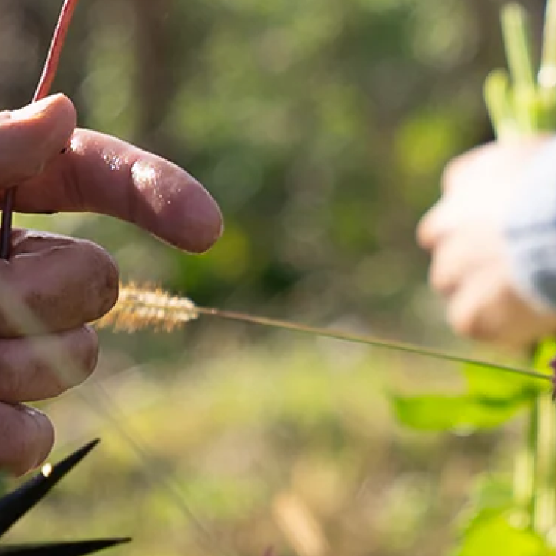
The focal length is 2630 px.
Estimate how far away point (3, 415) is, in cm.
87.9
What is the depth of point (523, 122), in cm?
128.2
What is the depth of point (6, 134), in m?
0.795
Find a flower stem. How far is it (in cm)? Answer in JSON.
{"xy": [52, 61], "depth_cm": 74.8}
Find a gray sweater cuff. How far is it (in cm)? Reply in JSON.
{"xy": [553, 229], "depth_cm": 129.0}
